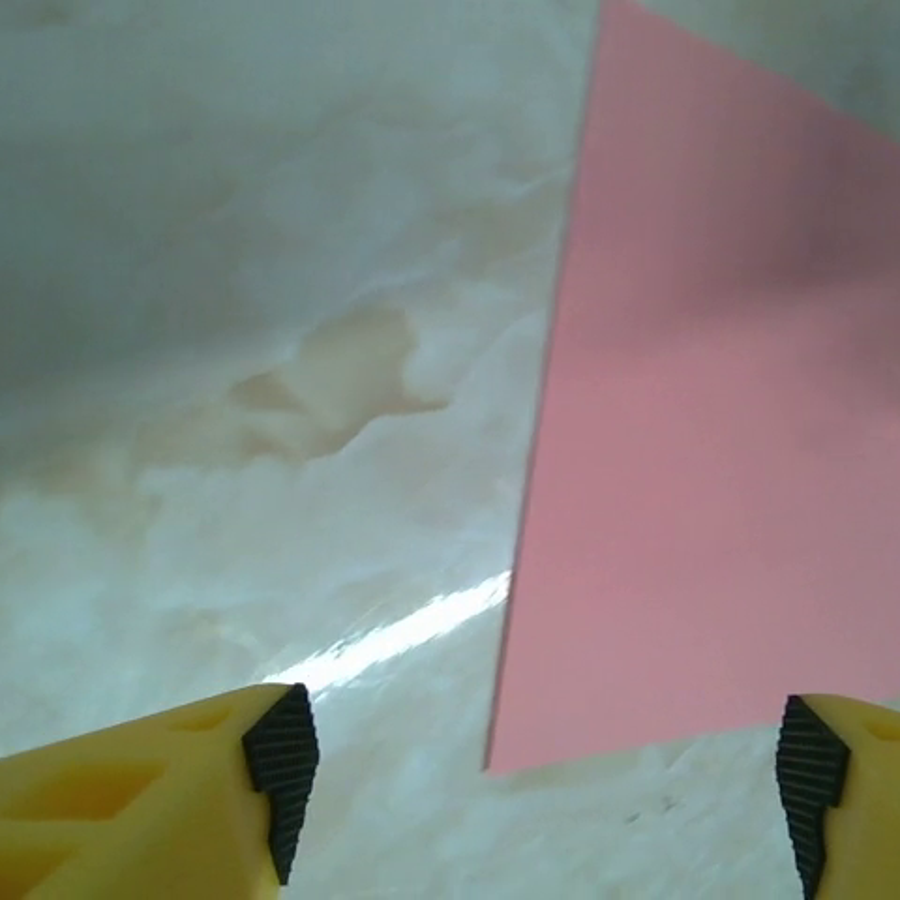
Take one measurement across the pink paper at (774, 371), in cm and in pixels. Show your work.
Physical span: about 19.6 cm
Opposite edges: (718, 728), (817, 100)
Apparent span = sqrt((817 - 718)^2 + (728 - 100)^2) = 636 px
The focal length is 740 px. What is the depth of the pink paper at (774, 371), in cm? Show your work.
Distance = focal length * physical span / apparent span = 740 * 19.6 / 636 = 22.8 cm
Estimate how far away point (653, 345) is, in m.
0.198
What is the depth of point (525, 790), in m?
0.198
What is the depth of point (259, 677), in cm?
15.4
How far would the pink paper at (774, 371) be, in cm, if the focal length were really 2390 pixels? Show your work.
Distance = focal length * physical span / apparent span = 2390 * 19.6 / 636 = 73.7 cm
